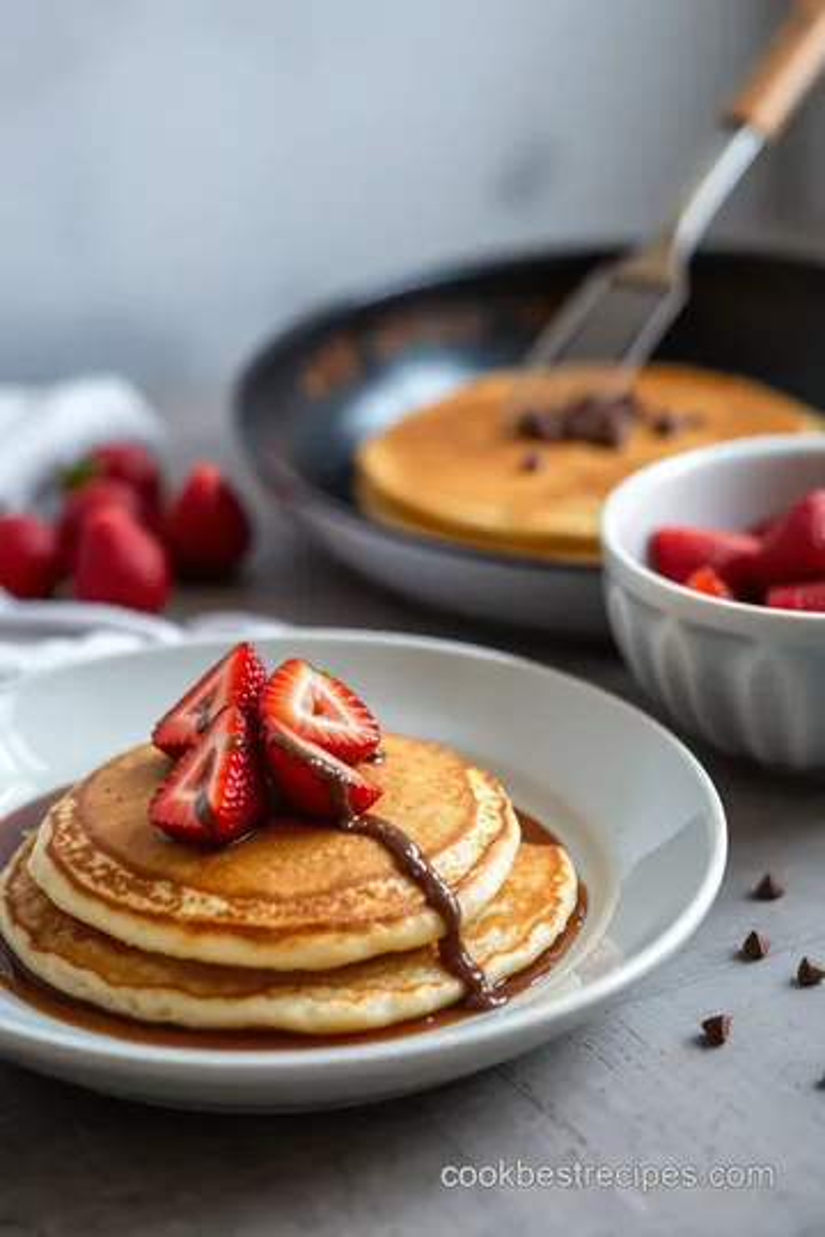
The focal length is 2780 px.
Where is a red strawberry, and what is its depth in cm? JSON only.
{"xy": [214, 784], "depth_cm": 67.0}
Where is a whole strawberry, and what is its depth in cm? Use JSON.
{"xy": [207, 525], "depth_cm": 93.6}
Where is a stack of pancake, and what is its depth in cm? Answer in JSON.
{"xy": [562, 475], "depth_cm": 91.8}
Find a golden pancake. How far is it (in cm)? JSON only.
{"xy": [276, 869], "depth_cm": 66.6}
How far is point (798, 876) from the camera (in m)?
0.744
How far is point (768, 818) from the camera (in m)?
0.771
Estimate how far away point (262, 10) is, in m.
1.209
